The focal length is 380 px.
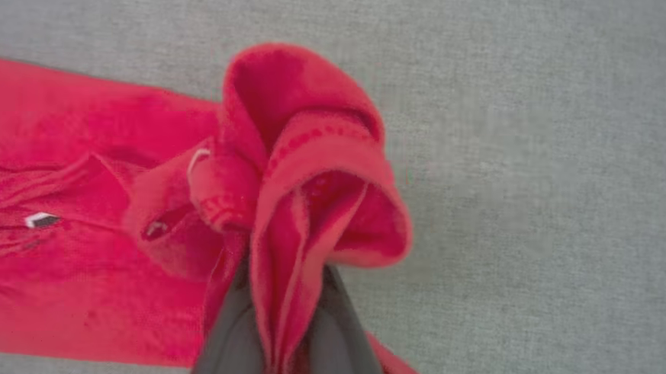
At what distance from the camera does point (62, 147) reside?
6.26 inches

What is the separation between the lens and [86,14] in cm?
17.4

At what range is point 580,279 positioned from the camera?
18.7 cm

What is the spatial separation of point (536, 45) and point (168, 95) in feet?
0.59

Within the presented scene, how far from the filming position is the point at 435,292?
0.590ft

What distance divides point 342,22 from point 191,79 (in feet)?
0.26

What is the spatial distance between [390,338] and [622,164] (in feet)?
0.45

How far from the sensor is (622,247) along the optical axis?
19.1 centimetres

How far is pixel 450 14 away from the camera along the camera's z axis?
0.632 ft

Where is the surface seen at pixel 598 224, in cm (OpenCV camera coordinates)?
(12.2, 1.7, 19.0)

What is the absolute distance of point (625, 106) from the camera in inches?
7.79

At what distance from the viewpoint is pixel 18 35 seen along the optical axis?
170 millimetres

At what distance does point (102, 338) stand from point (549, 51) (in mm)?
253

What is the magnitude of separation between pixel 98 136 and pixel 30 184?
0.04m

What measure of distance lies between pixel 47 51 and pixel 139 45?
0.05 metres

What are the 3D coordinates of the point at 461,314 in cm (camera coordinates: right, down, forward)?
(5.6, 5.7, 18.0)

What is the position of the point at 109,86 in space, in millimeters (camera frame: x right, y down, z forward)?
(-107, -48, 167)

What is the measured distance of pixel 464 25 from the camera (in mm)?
193
